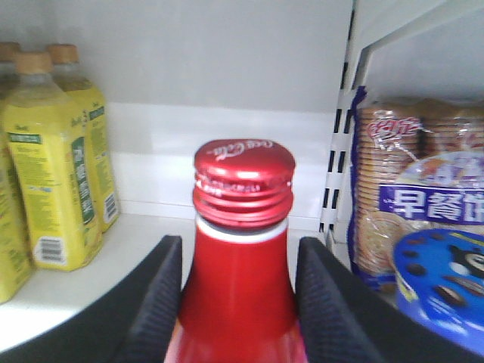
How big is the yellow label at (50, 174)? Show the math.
Actual size ≈ 16.5 cm
Opposite edges: (40, 106), (66, 269)
Size in pixels = √((66 − 40)² + (269 − 106)²) = 165 px
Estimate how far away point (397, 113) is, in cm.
33.7
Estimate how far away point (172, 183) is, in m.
0.474
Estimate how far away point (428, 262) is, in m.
0.243
